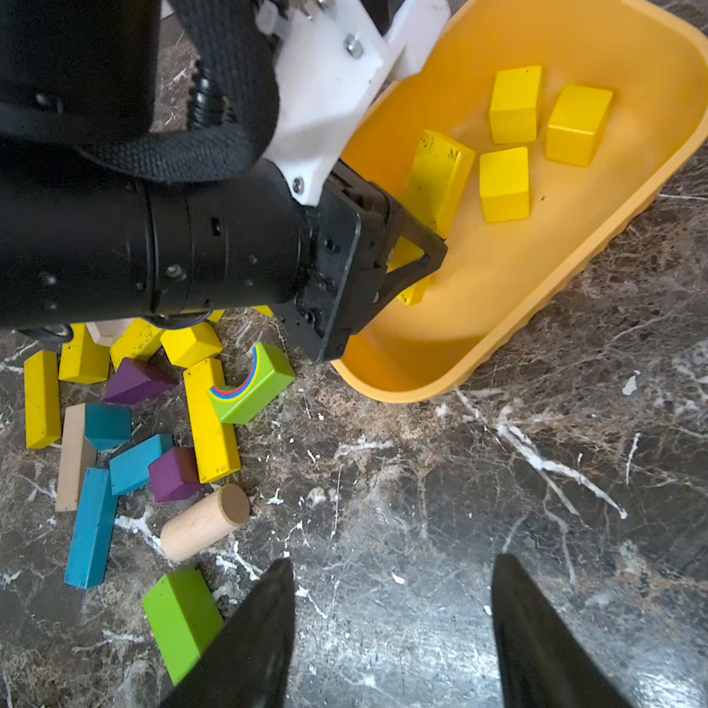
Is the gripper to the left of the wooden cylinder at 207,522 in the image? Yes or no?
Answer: no
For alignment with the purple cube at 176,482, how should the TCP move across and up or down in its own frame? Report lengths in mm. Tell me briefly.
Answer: Move 164 millimeters left and 128 millimeters down.
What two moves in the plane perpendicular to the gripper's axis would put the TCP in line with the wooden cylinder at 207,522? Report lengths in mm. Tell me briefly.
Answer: Move 133 millimeters left and 139 millimeters down.
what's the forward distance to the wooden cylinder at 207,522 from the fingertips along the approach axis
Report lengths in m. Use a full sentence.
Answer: For the fingertips to be even with the wooden cylinder at 207,522, the arm must advance 0.14 meters.
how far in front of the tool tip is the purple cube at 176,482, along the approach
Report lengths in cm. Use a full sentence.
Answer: Along where the gripper points, the separation between its tips and the purple cube at 176,482 is 16 centimeters.
